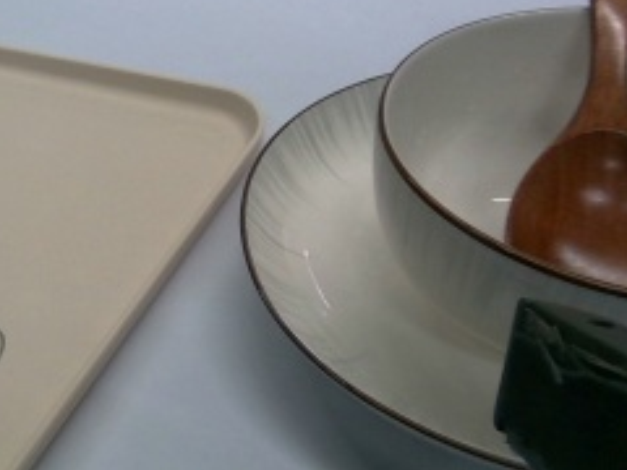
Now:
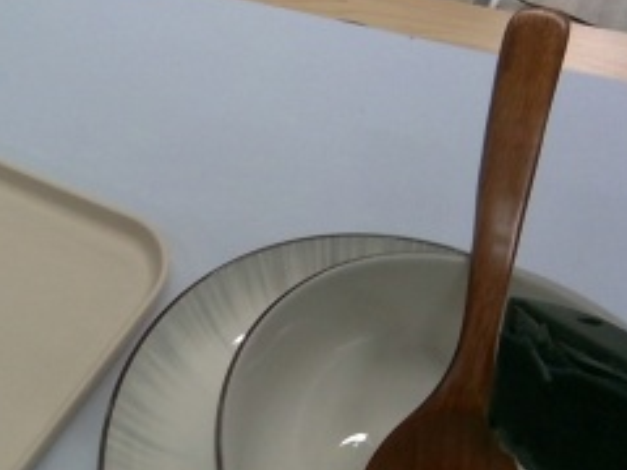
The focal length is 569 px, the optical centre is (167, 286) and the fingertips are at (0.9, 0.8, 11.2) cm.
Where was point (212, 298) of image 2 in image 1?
[316, 127]
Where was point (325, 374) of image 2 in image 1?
[446, 161]
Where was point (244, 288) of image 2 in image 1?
[342, 117]
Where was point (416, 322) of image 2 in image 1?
[527, 103]
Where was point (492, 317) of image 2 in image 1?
[619, 47]
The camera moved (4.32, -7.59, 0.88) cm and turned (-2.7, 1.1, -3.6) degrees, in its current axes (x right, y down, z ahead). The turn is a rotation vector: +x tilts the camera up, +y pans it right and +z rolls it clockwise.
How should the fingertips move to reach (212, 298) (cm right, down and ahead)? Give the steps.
Match in image 1: (316, 127)
Lens distortion: small
Without the rotation = (316, 127) rotated by (2.7, -1.1, 3.6) degrees = (317, 108)
Disparity in y = 108 − 298 = -190 px
Pixels from centre = 108 − 286 = -178 px
Depth = (focal length × move down − pixels from centre × move ahead) / disparity = (569 × (-7.59) − (-178) × 0.88) / (-190) = (-4318.71 − (-156.64)) / (-190) = -4162.07 / (-190) = 21.9 cm
Right of the camera = (x − centre x) × depth / focal length = (212 − 167) × 21.9 / 569 = 1.7 cm
Down from the camera = (y − centre y) × depth / focal length = (298 − 286) × 21.9 / 569 = 0.5 cm
From the fingertips = (right, down, depth) − fingertips = (1.7, 0.5, 21.9) − (0.9, 0.8, 11.2) = (0.8, -0.3, 10.7) cm
Would closing now pinch that exact spot? no
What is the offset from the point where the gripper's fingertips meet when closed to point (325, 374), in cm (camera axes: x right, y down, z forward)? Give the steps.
Match in image 1: (446, 161)
Lens distortion: small
Without the rotation = (446, 161) rotated by (2.7, -1.1, 3.6) degrees = (444, 151)
Disparity in y = 151 − 374 = -223 px
Pixels from centre = 151 − 286 = -135 px
Depth = (focal length × move down − pixels from centre × move ahead) / disparity = (569 × (-7.59) − (-135) × 0.88) / (-223) = (-4318.71 − (-118.8)) / (-223) = -4199.91 / (-223) = 18.8 cm
Right of the camera = (x − centre x) × depth / focal length = (325 − 167) × 18.8 / 569 = 5.2 cm
Down from the camera = (y − centre y) × depth / focal length = (374 − 286) × 18.8 / 569 = 2.9 cm
From the fingertips = (right, down, depth) − fingertips = (5.2, 2.9, 18.8) − (0.9, 0.8, 11.2) = (4.3, 2.1, 7.6) cm
Would closing now pinch that exact spot? no
